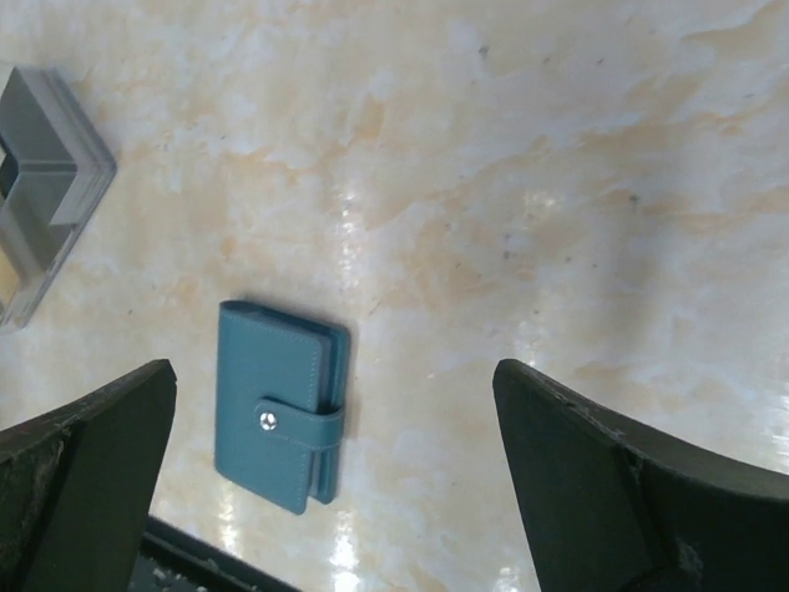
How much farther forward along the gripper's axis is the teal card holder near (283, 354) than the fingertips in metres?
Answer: 0.078 m.
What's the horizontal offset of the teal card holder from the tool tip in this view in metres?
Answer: Left 0.029 m.
